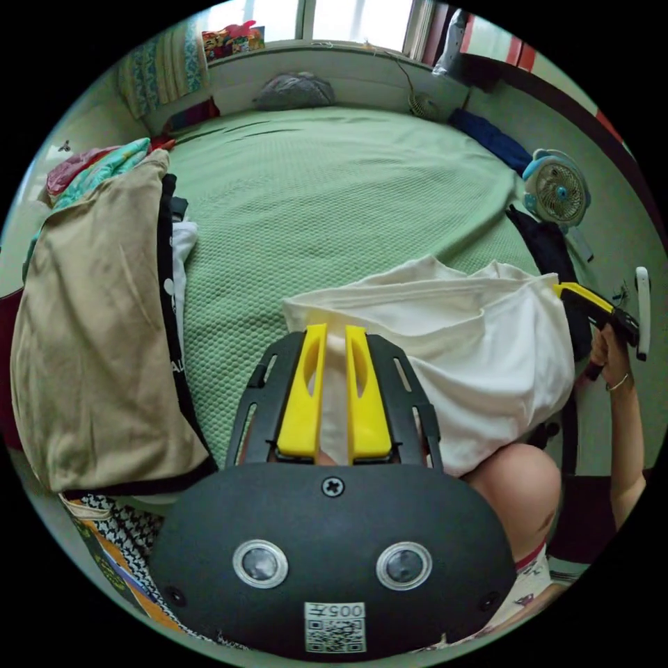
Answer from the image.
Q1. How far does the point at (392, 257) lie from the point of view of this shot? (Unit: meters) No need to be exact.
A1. 0.28 m

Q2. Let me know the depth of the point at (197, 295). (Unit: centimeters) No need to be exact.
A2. 23 cm

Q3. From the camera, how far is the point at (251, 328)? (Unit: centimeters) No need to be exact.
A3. 23 cm

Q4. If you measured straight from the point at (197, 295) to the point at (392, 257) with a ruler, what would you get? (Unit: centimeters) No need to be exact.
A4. 29 cm

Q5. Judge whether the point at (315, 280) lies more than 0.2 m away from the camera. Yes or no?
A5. Yes

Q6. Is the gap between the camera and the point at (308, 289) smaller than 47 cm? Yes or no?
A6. Yes

